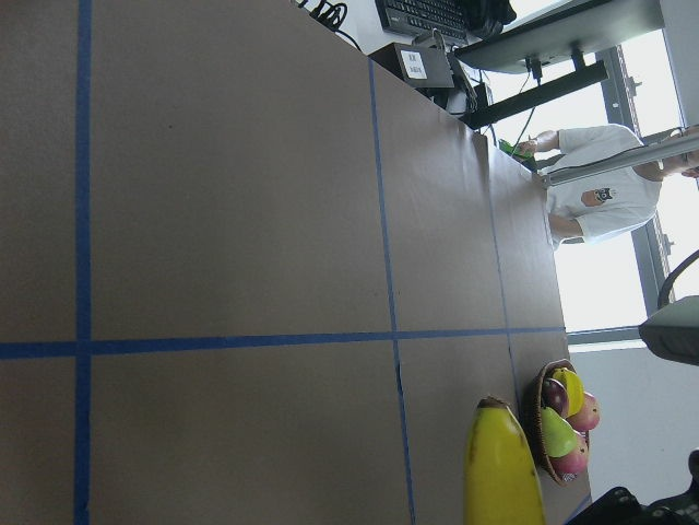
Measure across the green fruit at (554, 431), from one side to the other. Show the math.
Real span ~ 5.6 cm
Edges: (543, 433), (572, 429)
Span in pixels = sqrt((572 - 543)**2 + (433 - 429)**2) = 29 px
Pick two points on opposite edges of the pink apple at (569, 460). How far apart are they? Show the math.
Real span ~ 8.1 cm
Edges: (557, 472), (587, 444)
Span in pixels = sqrt((587 - 557)**2 + (472 - 444)**2) = 41 px
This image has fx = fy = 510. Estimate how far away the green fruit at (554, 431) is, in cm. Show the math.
Depth = focal length * real span / span in pixels = 510 * 5.6 / 29 = 98.5 cm
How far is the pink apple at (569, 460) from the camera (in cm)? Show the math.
Depth = focal length * real span / span in pixels = 510 * 8.1 / 41 = 100.8 cm
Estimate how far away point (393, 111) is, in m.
0.759
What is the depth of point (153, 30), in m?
0.437
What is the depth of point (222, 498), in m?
0.411
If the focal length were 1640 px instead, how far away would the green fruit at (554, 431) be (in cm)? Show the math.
Depth = focal length * real span / span in pixels = 1640 * 5.6 / 29 = 316.7 cm
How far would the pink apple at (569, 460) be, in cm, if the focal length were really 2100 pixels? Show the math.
Depth = focal length * real span / span in pixels = 2100 * 8.1 / 41 = 414.9 cm
